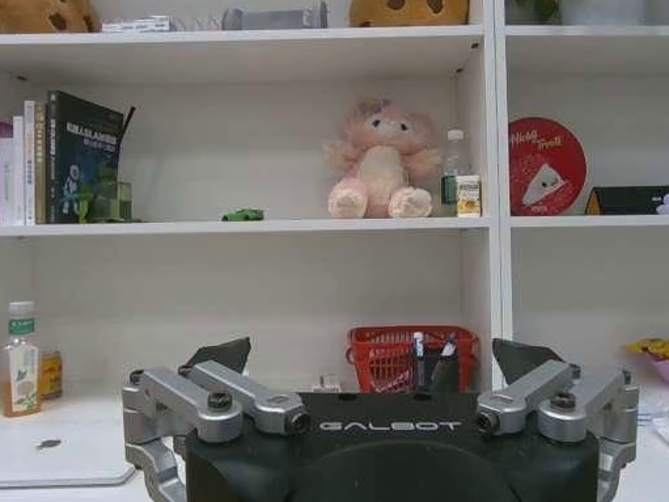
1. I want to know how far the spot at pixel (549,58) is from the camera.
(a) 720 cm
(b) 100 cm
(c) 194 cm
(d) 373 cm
(b) 100 cm
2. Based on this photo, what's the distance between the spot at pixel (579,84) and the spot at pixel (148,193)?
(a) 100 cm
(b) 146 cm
(a) 100 cm
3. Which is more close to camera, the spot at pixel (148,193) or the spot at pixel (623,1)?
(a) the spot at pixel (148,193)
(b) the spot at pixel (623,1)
(b) the spot at pixel (623,1)
